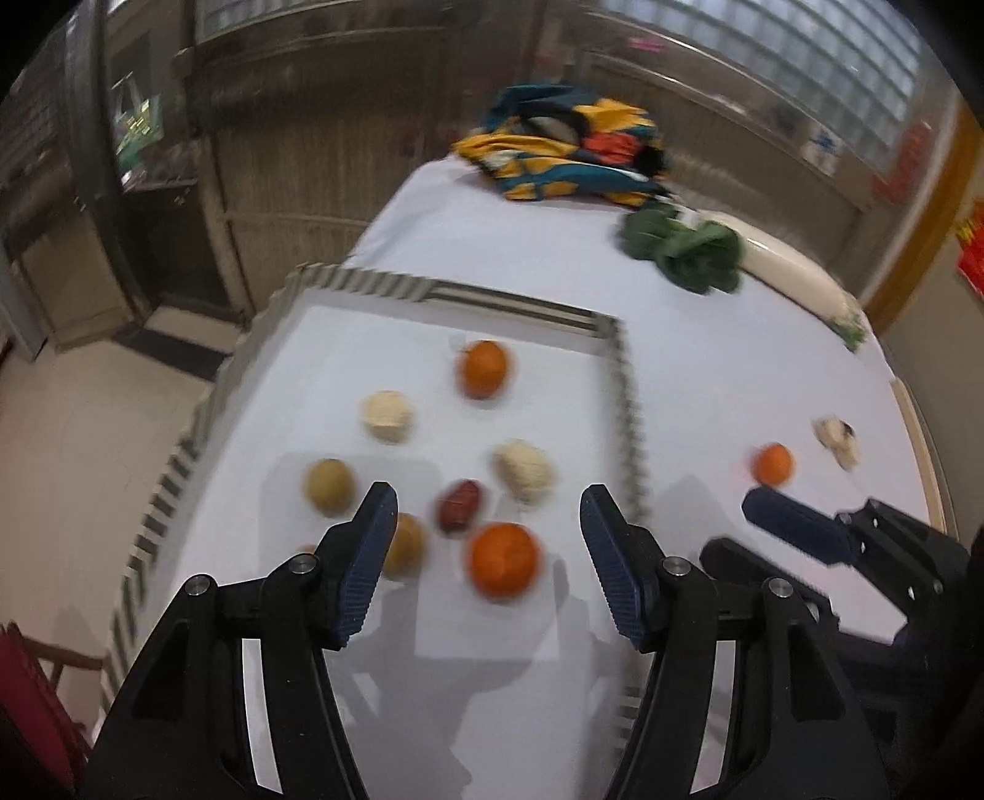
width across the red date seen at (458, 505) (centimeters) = 1.9
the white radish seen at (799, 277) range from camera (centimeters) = 36.9
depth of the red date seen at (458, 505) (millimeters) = 167
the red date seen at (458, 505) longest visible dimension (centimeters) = 2.7
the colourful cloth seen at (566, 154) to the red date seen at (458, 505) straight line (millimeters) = 435
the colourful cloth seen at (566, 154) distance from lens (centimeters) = 39.3
